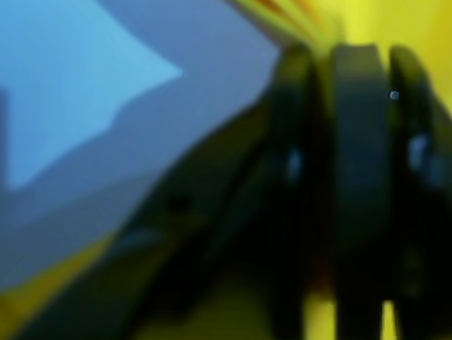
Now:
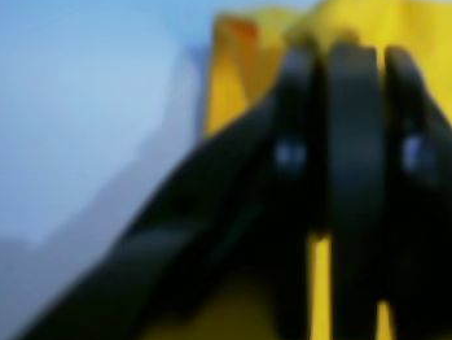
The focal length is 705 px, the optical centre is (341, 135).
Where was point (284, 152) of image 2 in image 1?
on the gripper
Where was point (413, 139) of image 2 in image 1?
on the gripper
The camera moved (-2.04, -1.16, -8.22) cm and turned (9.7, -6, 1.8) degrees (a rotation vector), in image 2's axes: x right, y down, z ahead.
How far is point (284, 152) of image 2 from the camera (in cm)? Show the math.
Same point in image 1: it moves with the camera, so can't triangulate
Depth ≈ 9.5 cm
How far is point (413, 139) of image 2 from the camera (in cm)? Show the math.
Same point in image 1: it moves with the camera, so can't triangulate
Depth ≈ 9.8 cm
